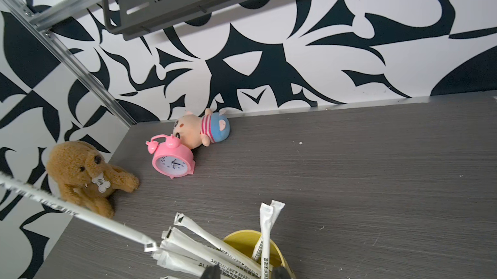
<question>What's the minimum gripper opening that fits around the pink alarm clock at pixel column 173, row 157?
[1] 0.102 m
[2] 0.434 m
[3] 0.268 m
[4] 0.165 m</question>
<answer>[1]</answer>
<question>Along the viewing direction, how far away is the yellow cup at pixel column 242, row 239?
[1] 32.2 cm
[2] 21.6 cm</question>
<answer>[1]</answer>
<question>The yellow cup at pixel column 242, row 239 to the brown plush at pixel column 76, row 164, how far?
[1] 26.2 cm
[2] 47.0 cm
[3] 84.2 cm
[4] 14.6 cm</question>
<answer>[2]</answer>
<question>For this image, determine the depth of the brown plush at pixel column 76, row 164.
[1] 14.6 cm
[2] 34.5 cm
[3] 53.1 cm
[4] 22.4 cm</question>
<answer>[3]</answer>
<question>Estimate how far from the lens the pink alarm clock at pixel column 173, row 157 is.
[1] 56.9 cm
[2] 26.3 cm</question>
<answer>[1]</answer>
